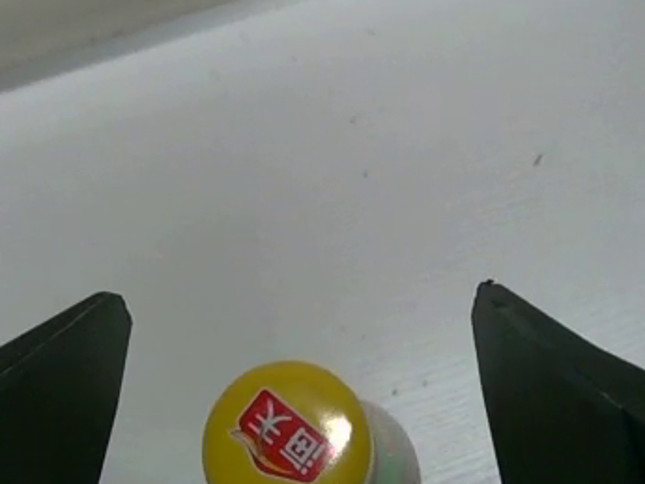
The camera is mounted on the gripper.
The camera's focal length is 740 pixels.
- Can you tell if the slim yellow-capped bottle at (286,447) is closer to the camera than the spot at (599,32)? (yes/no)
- Yes
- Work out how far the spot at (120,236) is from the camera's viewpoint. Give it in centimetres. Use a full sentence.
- Looking through the camera, the spot at (120,236) is about 37.6 cm away.
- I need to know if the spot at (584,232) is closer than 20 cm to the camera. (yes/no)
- No
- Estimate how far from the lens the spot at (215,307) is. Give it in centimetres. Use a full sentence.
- The distance between the lens and the spot at (215,307) is 35.6 cm.
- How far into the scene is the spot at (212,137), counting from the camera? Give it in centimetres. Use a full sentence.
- In this image, the depth of the spot at (212,137) is roughly 39.3 cm.
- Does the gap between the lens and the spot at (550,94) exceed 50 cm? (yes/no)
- No
